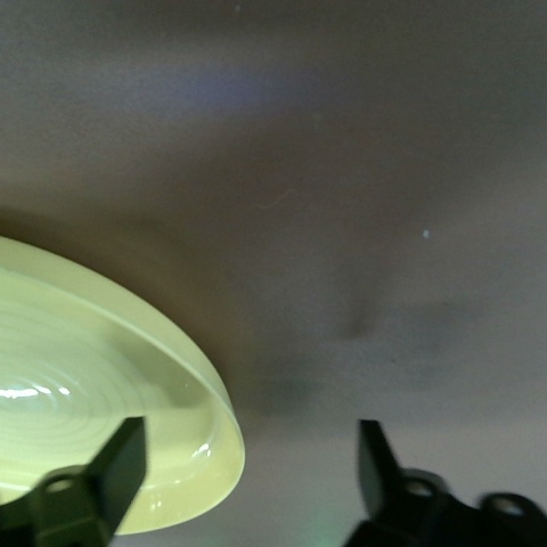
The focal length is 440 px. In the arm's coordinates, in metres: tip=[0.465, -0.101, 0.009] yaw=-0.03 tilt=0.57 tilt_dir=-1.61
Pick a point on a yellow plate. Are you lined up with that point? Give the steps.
Yellow plate: at (39, 353)
Going straight down, the gripper lands at: (257, 399)
Error right in the picture ≈ -0.073 m
Error up in the picture ≈ 0.035 m
Picture right, in the arm's axes = (cos(yaw), sin(yaw)) = (cos(-0.03), sin(-0.03)) = (1.000, -0.030)
Picture up, in the arm's axes = (-sin(yaw), cos(yaw)) = (0.030, 1.000)
Move = error right · picture right + error up · picture up = -0.073 · (1.000, -0.030) + 0.035 · (0.030, 1.000) = (-0.072, 0.037) m
Goal = tip + move = (0.465, -0.101) + (-0.072, 0.037) = (0.393, -0.064) m
Length of the move = √((-0.072)² + 0.037²) = 0.081 m
Lined up (within 0.02 m)? 0.081 ≥ 0.02, so no
